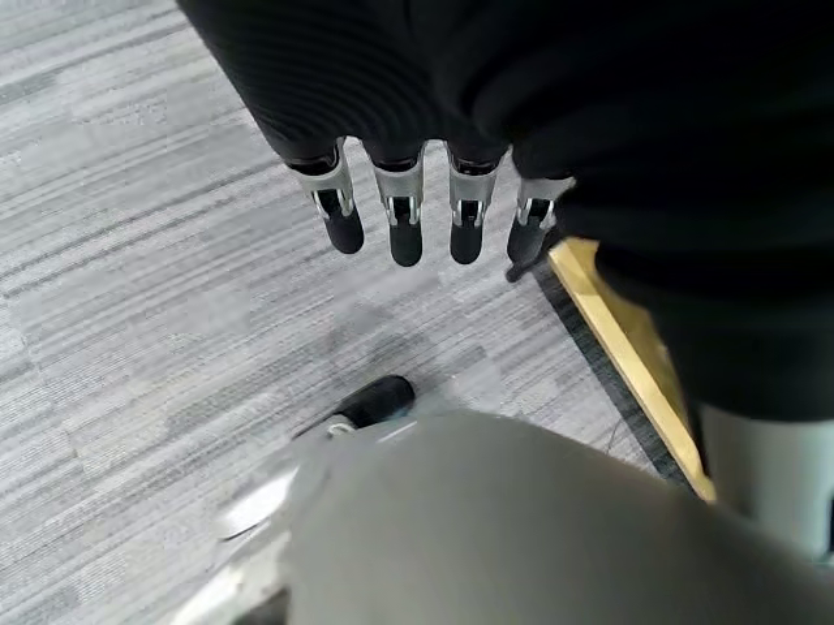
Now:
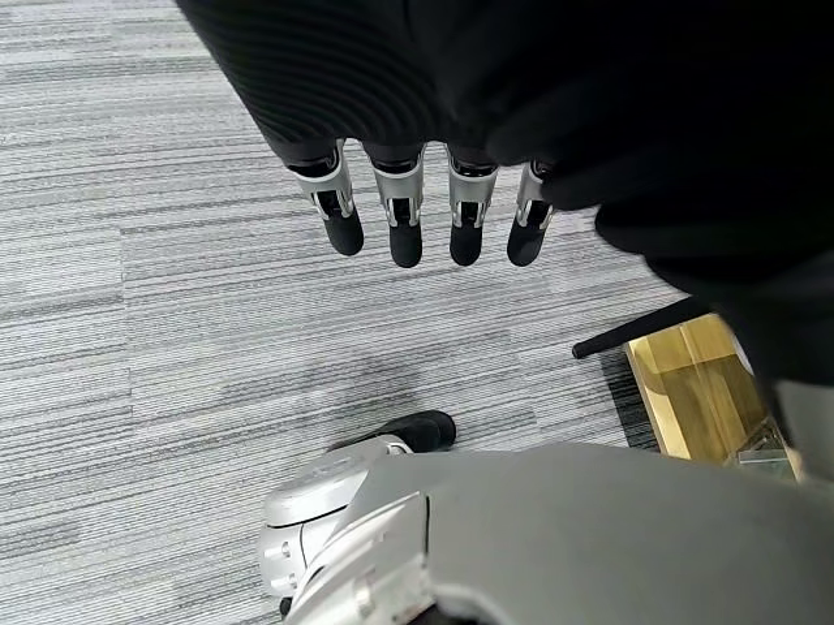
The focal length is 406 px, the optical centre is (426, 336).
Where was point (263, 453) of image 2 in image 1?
[229, 468]
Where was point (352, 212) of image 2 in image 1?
on the gripper
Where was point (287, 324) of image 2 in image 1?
[210, 338]
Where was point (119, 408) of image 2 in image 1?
[71, 471]
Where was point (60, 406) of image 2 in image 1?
[13, 487]
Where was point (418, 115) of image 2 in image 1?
on the gripper
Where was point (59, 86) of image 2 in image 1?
out of view
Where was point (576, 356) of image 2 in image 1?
[509, 280]
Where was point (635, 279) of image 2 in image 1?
hidden
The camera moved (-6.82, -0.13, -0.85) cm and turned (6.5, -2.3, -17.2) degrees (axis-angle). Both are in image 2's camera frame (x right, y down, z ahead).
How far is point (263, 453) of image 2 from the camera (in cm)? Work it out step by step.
Same point in image 1: (229, 468)
Lens distortion: small
Without the rotation = (229, 468) rotated by (-6.5, 2.3, 17.2) degrees = (205, 453)
Parallax in x = 205 − 263 = -58 px
Pixels from centre = 205 − 426 = -221 px
Depth = (focal length × move right − pixels from centre × move ahead) ÷ parallax = (406 × (-6.82) − (-221) × (-0.85)) ÷ (-58) = (-2768.92 − 187.85) ÷ (-58) = -2956.77 ÷ (-58) = 51.0 cm
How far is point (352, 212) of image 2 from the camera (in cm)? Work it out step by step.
Same point in image 1: it moves with the camera, so can't triangulate
Depth ≈ 16.0 cm
